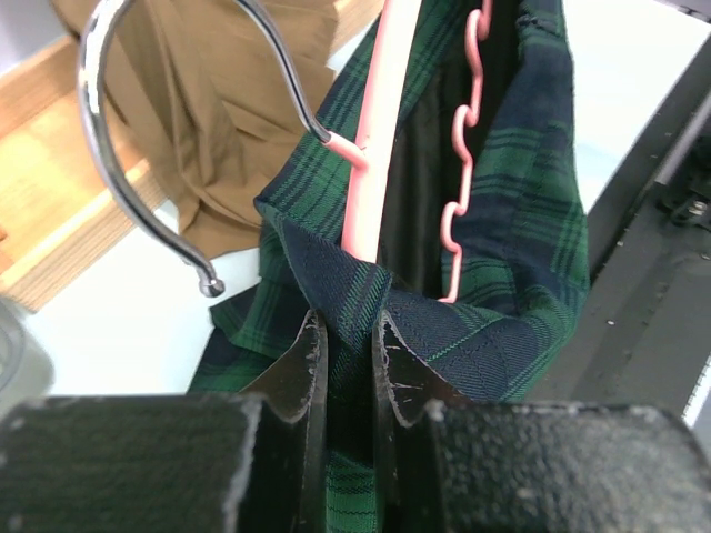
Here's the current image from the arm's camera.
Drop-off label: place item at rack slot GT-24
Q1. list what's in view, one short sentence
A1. A gripper, a hanger with a metal hook, a plaid garment, a brown cloth and a wooden tray or frame are in view.

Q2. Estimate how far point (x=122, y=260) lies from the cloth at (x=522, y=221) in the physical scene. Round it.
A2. 40 centimeters.

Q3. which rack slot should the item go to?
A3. It should go to rack slot GT-24.

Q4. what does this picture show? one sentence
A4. A two-fingered gripper is pinching a plaid garment next to a hanger, above a white surface with a brown cloth and a wooden piece on it.

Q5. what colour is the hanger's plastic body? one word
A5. Pink

